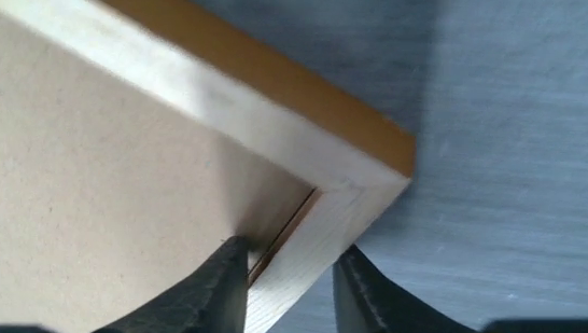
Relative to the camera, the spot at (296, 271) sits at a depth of fourteen centimetres.
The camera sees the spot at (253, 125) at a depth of eleven centimetres.
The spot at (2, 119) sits fourteen centimetres from the camera.
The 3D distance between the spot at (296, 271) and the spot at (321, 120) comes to five centimetres.
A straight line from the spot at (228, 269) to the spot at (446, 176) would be six centimetres long.
